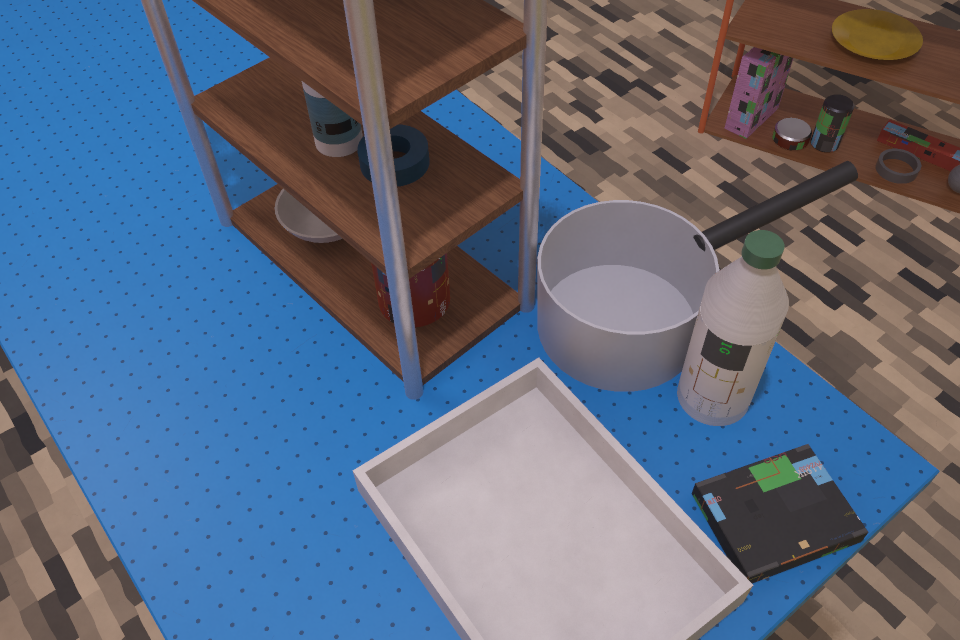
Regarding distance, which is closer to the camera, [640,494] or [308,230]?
[640,494]

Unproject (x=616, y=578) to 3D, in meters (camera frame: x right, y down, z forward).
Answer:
(0.114, 0.216, 0.733)

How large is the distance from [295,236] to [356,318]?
0.141 meters

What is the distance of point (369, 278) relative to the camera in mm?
934

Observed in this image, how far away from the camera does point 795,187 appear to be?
86.1 centimetres

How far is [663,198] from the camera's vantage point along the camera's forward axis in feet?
6.532

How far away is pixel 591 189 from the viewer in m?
2.014

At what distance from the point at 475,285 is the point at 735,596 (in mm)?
403

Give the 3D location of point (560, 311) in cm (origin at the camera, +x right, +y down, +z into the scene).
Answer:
(7.3, -0.8, 80.1)

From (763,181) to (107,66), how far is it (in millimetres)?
1422

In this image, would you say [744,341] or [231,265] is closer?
[744,341]

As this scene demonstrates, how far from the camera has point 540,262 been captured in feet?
2.726

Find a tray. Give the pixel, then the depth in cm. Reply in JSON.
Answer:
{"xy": [545, 524], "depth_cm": 76.5}

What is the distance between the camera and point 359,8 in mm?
520

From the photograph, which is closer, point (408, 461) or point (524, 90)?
point (524, 90)

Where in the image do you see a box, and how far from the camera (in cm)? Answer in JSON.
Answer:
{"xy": [778, 513], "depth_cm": 74.7}

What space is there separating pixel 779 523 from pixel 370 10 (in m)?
0.525

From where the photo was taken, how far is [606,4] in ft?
8.132

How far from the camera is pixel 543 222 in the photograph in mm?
996
